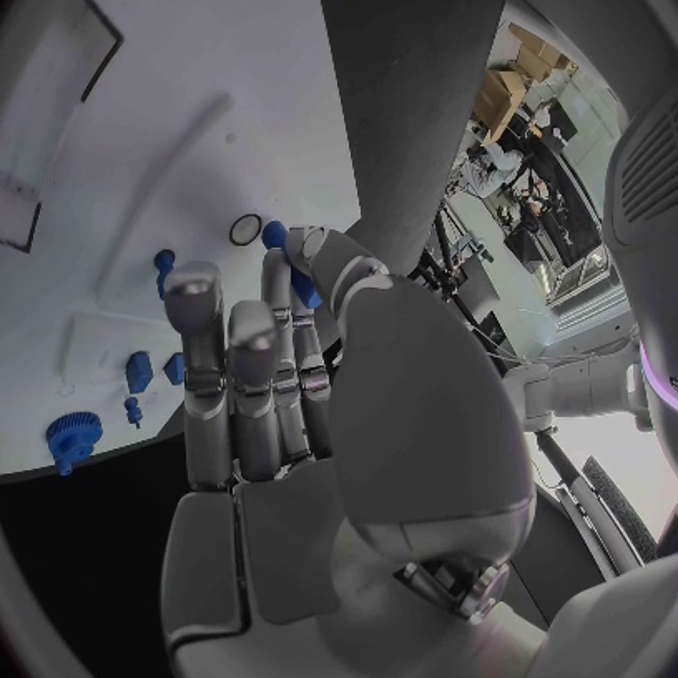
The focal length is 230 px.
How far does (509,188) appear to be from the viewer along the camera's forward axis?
1992 millimetres

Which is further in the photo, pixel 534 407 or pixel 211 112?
pixel 534 407

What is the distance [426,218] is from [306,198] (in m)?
0.294

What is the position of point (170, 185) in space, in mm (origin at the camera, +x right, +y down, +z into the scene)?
(-76, -53, 74)

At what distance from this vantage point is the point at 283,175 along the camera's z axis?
0.116 m

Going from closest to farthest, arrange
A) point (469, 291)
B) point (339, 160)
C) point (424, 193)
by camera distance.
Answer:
point (339, 160) < point (424, 193) < point (469, 291)

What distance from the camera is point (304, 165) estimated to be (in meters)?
0.121

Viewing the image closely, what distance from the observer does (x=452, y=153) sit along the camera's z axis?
22.6cm

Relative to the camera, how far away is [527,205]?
1.905 m

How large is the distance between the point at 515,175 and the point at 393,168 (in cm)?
284.9

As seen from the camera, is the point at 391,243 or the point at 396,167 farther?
the point at 391,243

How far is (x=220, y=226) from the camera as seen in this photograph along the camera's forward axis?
0.364 feet

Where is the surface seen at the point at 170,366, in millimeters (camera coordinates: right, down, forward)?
(-145, 20, 161)

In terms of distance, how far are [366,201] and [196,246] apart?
165mm

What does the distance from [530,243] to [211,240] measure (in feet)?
10.860

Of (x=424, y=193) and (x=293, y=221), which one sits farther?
(x=424, y=193)

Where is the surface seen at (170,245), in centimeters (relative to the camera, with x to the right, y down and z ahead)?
(-9.0, -3.8, 9.5)

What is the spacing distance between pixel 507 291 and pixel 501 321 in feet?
1.125

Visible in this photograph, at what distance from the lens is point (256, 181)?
10.7cm

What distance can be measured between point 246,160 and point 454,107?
0.671 feet

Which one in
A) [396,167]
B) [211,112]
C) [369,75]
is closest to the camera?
[211,112]

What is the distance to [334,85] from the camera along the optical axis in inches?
3.46

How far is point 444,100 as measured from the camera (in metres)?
0.142
